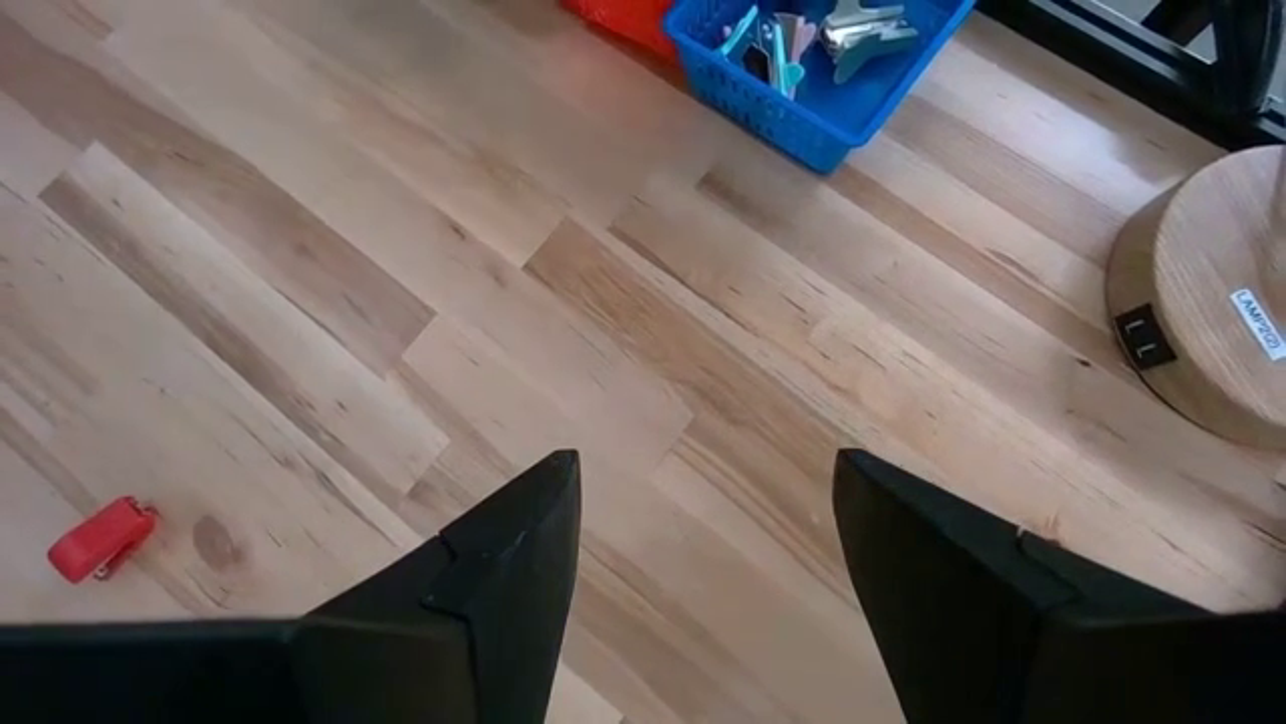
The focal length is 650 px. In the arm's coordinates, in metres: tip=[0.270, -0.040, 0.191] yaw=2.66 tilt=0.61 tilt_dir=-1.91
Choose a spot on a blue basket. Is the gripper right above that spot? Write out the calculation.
Blue basket: pixel (818, 123)
Spot straight below the gripper: (721, 508)
Error right in the image: about 0.047 m
Error up in the image: about 0.165 m
Image right, in the arm's axes = (cos(yaw), sin(yaw)) = (cos(2.66), sin(2.66)) = (-0.886, 0.463)
Image up, in the arm's axes = (-sin(yaw), cos(yaw)) = (-0.463, -0.886)
Move = error right * image right + error up * image up = 0.047 * (-0.886, 0.463) + 0.165 * (-0.463, -0.886) = (-0.118, -0.124) m
Goal = tip + move = (0.270, -0.040) + (-0.118, -0.124) = (0.152, -0.164) m
Distance to move = sqrt((-0.118)^2 + (-0.124)^2) = 0.171 m
Lined up (within 0.02 m)? 0.171 >= 0.02, so no
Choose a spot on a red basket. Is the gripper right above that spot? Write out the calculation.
Red basket: pixel (635, 29)
Spot straight below the gripper: (721, 508)
Error right in the image: about -0.041 m
Error up in the image: about 0.246 m
Image right, in the arm's axes = (cos(yaw), sin(yaw)) = (cos(2.66), sin(2.66)) = (-0.886, 0.463)
Image up, in the arm's axes = (-sin(yaw), cos(yaw)) = (-0.463, -0.886)
Move = error right * image right + error up * image up = -0.041 * (-0.886, 0.463) + 0.246 * (-0.463, -0.886) = (-0.078, -0.237) m
Goal = tip + move = (0.270, -0.040) + (-0.078, -0.237) = (0.192, -0.277) m
Distance to move = sqrt((-0.078)^2 + (-0.237)^2) = 0.250 m
Lined up (within 0.02 m)? 0.250 >= 0.02, so no
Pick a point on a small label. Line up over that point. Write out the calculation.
Small label: pixel (1256, 318)
Spot straight below the gripper: (721, 508)
Error right in the image: about 0.237 m
Error up in the image: about 0.081 m
Image right, in the arm's axes = (cos(yaw), sin(yaw)) = (cos(2.66), sin(2.66)) = (-0.886, 0.463)
Image up, in the arm's axes = (-sin(yaw), cos(yaw)) = (-0.463, -0.886)
Move = error right * image right + error up * image up = 0.237 * (-0.886, 0.463) + 0.081 * (-0.463, -0.886) = (-0.247, 0.038) m
Goal = tip + move = (0.270, -0.040) + (-0.247, 0.038) = (0.023, -0.002) m
Distance to move = sqrt((-0.247)^2 + 0.038^2) = 0.250 m
Lined up before moving (within 0.02 m)? 0.250 >= 0.02, so no
